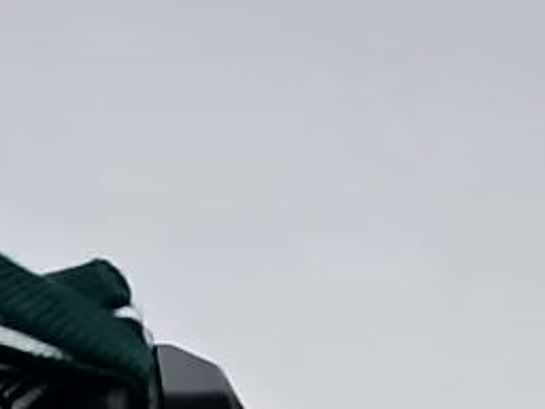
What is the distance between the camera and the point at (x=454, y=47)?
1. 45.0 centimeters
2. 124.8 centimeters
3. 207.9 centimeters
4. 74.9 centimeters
1. 45.0 centimeters

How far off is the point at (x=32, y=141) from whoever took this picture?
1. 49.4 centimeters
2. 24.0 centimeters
1. 49.4 centimeters

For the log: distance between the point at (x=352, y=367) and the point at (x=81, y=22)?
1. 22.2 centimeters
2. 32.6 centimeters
2. 32.6 centimeters

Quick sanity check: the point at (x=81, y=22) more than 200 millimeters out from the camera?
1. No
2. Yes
2. Yes

